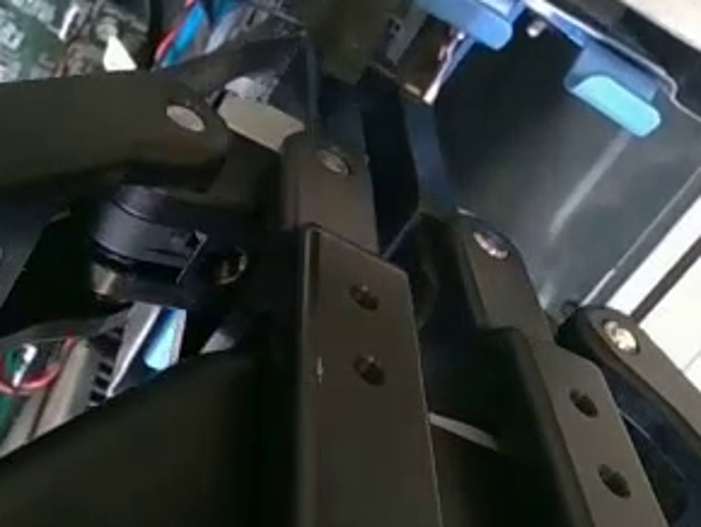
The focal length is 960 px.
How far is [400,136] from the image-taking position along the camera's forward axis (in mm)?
147

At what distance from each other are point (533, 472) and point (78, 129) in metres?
0.057

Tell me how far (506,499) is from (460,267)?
1.44 inches

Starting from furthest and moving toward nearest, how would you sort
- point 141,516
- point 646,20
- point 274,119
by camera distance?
1. point 646,20
2. point 274,119
3. point 141,516

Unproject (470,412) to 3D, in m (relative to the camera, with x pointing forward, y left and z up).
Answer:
(0.105, -0.013, -0.016)

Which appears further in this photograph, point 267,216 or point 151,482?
point 267,216

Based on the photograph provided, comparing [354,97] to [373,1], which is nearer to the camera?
[373,1]

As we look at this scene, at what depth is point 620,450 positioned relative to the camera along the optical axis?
0.094m

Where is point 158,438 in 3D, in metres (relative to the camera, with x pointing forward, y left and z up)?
(0.079, 0.016, -0.014)

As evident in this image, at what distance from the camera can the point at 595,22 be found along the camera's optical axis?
15.6 centimetres

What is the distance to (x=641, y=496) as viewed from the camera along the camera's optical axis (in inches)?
3.52

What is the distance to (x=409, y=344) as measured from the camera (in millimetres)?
93

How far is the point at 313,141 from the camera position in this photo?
0.425ft

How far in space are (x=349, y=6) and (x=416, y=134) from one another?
29 mm

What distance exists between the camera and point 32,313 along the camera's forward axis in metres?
0.102

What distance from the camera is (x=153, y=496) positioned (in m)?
0.074

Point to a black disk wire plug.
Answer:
[366,25]

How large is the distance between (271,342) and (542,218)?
137 millimetres
